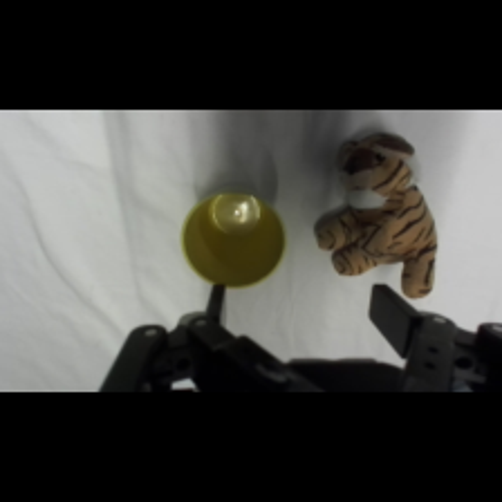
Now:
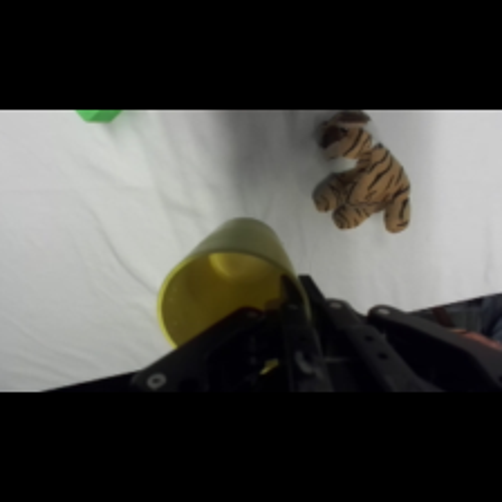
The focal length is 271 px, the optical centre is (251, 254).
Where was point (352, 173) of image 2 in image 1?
[375, 213]
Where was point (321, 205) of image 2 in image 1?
[325, 241]
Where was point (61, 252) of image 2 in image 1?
out of view
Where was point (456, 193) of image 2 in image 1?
[472, 259]
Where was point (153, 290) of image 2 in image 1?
[88, 302]
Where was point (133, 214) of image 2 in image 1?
[77, 199]
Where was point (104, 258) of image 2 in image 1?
[25, 249]
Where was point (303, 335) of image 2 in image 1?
on the gripper
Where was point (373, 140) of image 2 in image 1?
[411, 178]
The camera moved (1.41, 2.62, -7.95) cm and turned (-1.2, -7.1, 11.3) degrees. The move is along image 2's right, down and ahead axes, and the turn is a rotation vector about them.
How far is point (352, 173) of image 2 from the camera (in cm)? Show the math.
Match in image 1: (375, 213)
Lens distortion: small
Corrected for the turn = (375, 213) rotated by (1.2, 7.1, -11.3) degrees = (407, 176)
Parallax in x = 407 - 352 = 55 px
Pixels from centre = 407 - 251 = 156 px
Depth = (focal length * move right - pixels from centre * move ahead) / parallax = (271 * 1.41 - 156 * (-7.95)) / 55 = (382.11 - (-1240.2)) / 55 = 1622.31 / 55 = 29.5 cm
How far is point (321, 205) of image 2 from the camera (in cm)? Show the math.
Match in image 1: (325, 241)
Lens distortion: small
Corrected for the turn = (325, 241) rotated by (1.2, 7.1, -11.3) degrees = (358, 216)
Parallax in x = 358 - 321 = 37 px
Pixels from centre = 358 - 251 = 107 px
Depth = (focal length * move right - pixels from centre * move ahead) / parallax = (271 * 1.41 - 107 * (-7.95)) / 37 = (382.11 - (-850.65)) / 37 = 1232.76 / 37 = 33.3 cm
